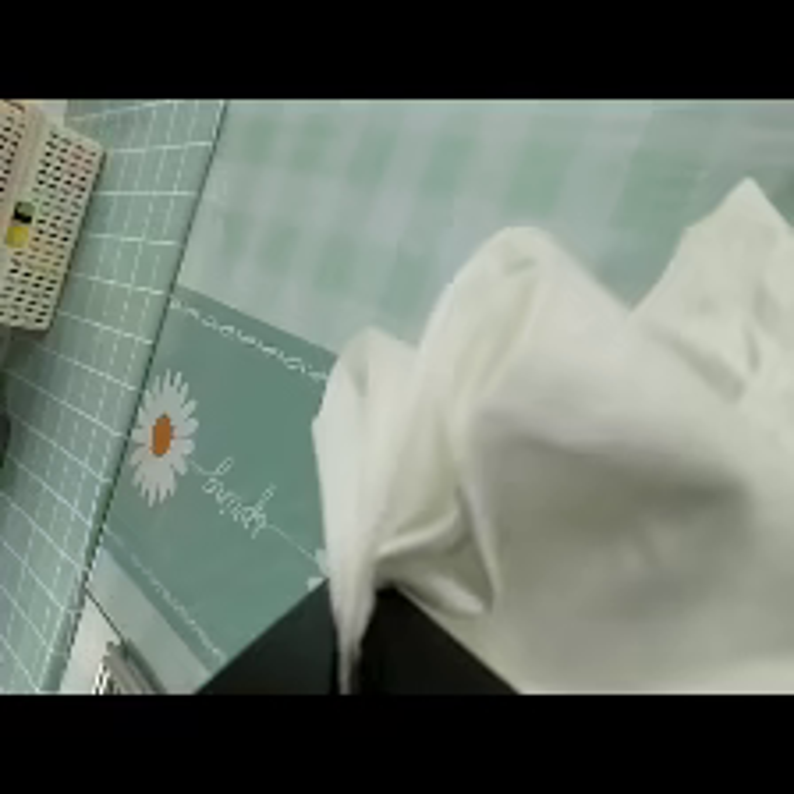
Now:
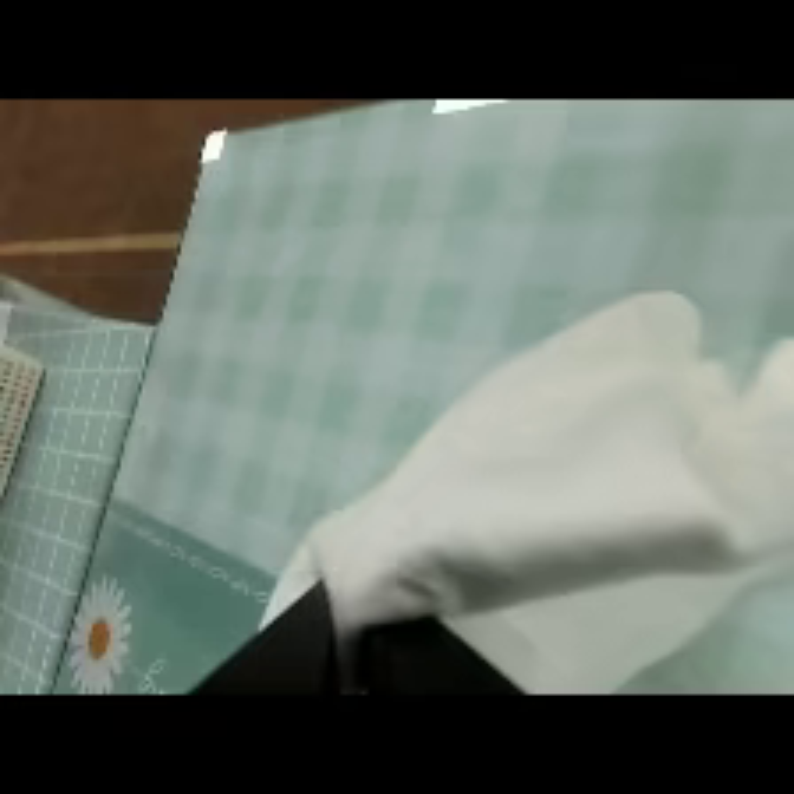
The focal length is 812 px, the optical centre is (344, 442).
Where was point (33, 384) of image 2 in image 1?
[93, 166]
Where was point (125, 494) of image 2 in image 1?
[190, 281]
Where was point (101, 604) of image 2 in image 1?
[164, 400]
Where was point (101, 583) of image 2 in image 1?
[164, 378]
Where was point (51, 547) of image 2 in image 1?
[111, 342]
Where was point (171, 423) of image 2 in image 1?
[244, 200]
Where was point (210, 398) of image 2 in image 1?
[290, 168]
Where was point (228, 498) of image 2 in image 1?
[307, 280]
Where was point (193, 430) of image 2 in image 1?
[268, 206]
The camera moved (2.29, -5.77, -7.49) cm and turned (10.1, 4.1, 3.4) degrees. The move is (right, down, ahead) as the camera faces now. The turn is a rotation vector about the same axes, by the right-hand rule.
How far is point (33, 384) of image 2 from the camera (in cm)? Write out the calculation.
In image 1: (93, 166)
Lens distortion: small
With the camera's turn undone = (93, 166) rotated by (-10.1, -4.1, -3.4) degrees = (28, 330)
Shift in y = 330 - 384 = -54 px
Pixels from centre = 330 - 442 = -112 px
Depth = (focal length * move down - pixels from centre * move ahead) / shift = (812 * (-5.77) - (-112) * (-7.49)) / (-54) = (-4685.24 - 838.88) / (-54) = -5524.12 / (-54) = 102.3 cm
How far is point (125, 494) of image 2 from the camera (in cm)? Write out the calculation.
In image 1: (190, 281)
Lens distortion: small
With the camera's turn undone = (190, 281) rotated by (-10.1, -4.1, -3.4) degrees = (127, 436)
Shift in y = 436 - 494 = -58 px
Pixels from centre = 436 - 442 = -6 px
Depth = (focal length * move down - pixels from centre * move ahead) / shift = (812 * (-5.77) - (-6) * (-7.49)) / (-58) = (-4685.24 - 44.94) / (-58) = -4730.18 / (-58) = 81.6 cm
